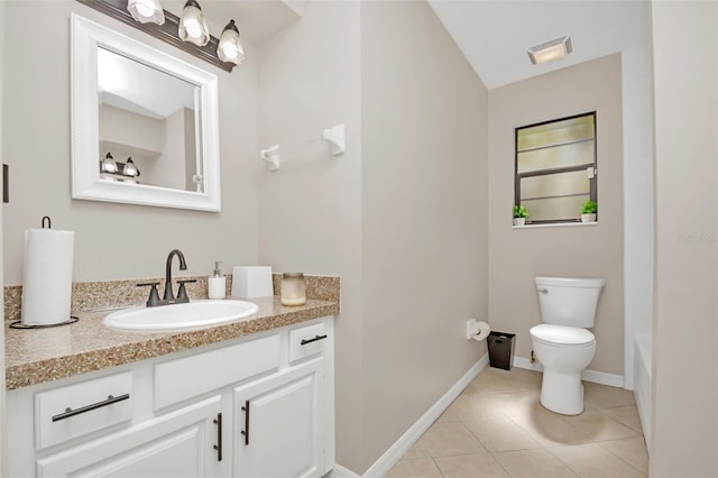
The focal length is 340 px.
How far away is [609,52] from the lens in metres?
2.50

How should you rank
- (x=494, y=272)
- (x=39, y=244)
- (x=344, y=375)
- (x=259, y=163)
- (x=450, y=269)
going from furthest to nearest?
(x=494, y=272)
(x=450, y=269)
(x=259, y=163)
(x=344, y=375)
(x=39, y=244)

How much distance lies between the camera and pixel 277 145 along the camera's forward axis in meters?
1.83

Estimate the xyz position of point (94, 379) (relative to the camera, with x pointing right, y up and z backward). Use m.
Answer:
(-0.65, -0.35, -0.84)

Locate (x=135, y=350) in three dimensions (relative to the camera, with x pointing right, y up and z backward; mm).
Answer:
(-580, -289, -885)

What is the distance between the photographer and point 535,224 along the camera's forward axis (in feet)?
9.39

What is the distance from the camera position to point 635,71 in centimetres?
243

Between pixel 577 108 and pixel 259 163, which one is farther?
pixel 577 108

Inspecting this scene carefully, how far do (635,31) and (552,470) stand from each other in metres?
2.71

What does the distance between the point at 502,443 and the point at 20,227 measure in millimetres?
2320

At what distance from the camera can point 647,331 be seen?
2.38 m

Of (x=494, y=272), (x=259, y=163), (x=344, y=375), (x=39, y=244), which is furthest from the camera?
(x=494, y=272)

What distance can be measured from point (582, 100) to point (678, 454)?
2452 mm

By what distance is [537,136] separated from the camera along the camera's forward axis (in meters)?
2.96

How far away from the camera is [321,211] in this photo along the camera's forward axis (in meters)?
1.62

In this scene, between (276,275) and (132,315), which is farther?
(276,275)

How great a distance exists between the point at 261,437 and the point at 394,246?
38.2 inches

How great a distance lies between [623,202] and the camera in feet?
8.11

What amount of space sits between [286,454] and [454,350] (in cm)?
140

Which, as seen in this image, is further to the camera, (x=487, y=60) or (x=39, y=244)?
(x=487, y=60)

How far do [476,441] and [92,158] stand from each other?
224 centimetres

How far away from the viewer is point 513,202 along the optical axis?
2.94m

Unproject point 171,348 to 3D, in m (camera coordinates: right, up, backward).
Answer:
(-0.52, -0.31, -0.95)
